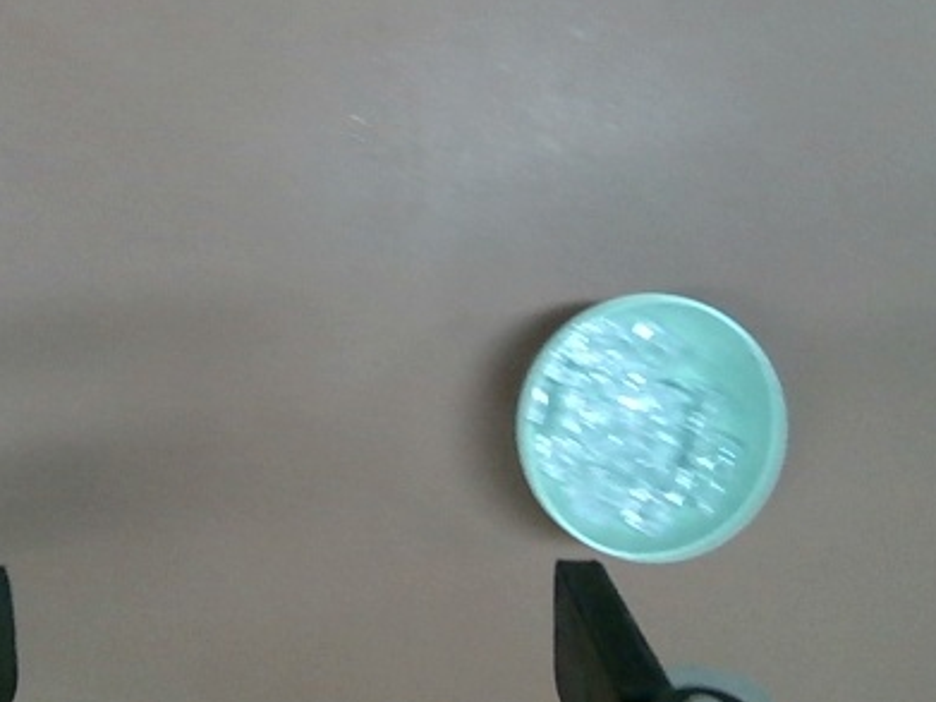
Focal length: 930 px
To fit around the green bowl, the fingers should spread 0.135 m.
